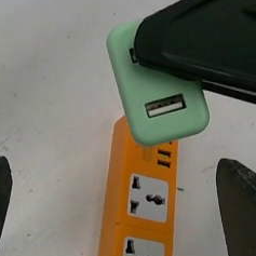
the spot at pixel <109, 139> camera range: 37.4 cm.
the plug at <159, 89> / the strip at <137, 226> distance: 20.8 cm.
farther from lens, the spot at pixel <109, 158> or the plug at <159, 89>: The spot at pixel <109, 158>.
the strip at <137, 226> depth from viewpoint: 32.0 cm.
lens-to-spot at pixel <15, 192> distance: 32.2 cm.
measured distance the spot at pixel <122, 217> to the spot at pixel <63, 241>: 5.0 cm.
